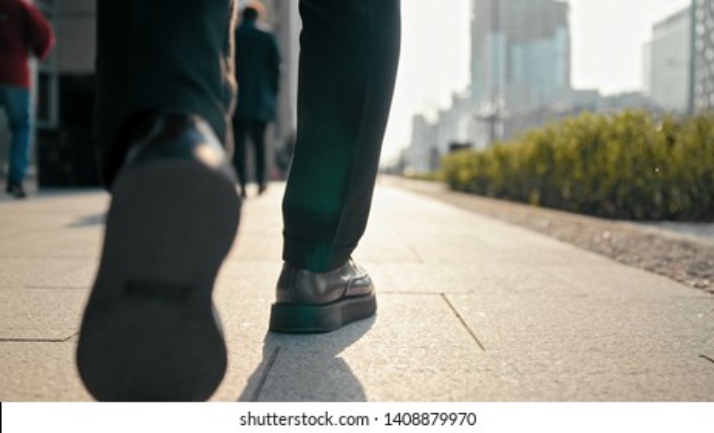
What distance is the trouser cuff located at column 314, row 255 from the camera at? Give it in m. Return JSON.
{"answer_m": 2.4}
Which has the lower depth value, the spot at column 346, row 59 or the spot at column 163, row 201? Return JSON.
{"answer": "spot at column 163, row 201"}
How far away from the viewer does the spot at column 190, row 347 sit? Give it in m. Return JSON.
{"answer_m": 2.0}
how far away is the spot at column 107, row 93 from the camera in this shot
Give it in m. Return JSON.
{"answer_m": 2.1}
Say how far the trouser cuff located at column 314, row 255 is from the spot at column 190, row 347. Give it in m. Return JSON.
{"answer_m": 0.5}
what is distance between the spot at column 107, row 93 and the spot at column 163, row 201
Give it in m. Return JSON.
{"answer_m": 0.3}
